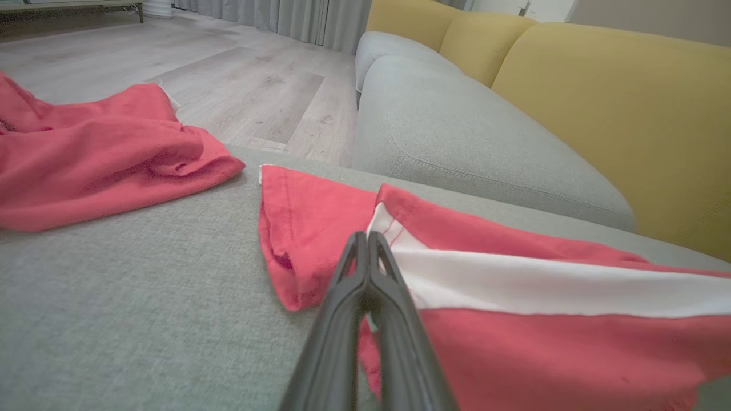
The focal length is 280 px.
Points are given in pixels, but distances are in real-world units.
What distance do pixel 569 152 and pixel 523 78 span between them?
0.65m

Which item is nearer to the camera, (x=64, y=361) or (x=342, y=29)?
(x=64, y=361)

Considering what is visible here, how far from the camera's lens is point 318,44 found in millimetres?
3072

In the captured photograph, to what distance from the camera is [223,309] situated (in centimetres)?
13.5

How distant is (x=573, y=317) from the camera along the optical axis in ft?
0.43

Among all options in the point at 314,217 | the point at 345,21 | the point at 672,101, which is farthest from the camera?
the point at 345,21

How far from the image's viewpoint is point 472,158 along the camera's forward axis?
489 millimetres

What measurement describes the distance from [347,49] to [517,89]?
252.0 centimetres

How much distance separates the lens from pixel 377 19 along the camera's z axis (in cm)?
229.9

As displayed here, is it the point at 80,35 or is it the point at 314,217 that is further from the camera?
the point at 80,35

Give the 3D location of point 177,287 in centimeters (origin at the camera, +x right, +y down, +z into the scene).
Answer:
(-9.5, 3.5, 13.8)

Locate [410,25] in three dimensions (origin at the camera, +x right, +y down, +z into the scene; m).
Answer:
(0.367, -1.599, 2.279)

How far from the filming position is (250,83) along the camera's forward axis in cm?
155.1

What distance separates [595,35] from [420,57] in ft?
2.29

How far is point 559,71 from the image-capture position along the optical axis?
36.74 inches

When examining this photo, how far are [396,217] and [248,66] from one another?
2.03 metres

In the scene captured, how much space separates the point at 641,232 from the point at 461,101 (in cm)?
50.1

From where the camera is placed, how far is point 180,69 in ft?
4.74

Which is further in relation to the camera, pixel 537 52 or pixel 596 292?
pixel 537 52

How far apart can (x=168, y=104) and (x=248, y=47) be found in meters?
2.42

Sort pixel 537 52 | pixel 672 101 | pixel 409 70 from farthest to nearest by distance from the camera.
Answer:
pixel 537 52, pixel 409 70, pixel 672 101

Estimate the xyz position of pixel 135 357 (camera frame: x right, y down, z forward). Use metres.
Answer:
(-0.095, 0.058, 0.110)

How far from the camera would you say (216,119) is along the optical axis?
1.10 metres
